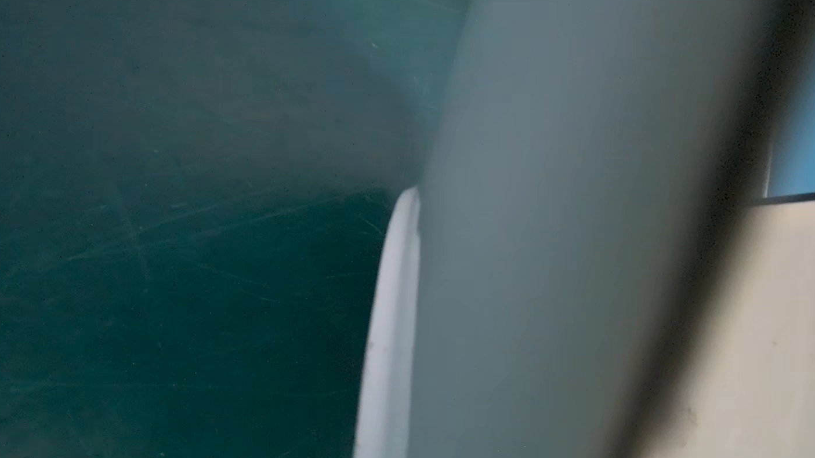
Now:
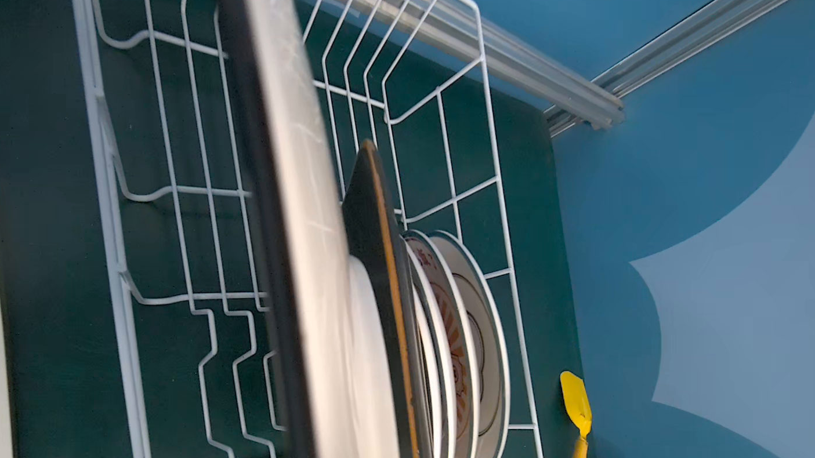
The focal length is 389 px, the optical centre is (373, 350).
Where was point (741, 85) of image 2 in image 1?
out of view
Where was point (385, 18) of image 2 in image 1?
out of view
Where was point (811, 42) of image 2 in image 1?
out of view
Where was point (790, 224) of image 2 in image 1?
out of view
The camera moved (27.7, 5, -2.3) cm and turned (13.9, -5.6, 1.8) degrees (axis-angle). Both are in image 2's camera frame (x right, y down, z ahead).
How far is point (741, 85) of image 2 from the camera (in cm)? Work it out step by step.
In image 1: out of view, so can't triangulate
Estimated depth: about 51.2 cm
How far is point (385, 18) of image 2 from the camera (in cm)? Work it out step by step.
In image 1: out of view, so can't triangulate
Estimated depth: about 36.4 cm
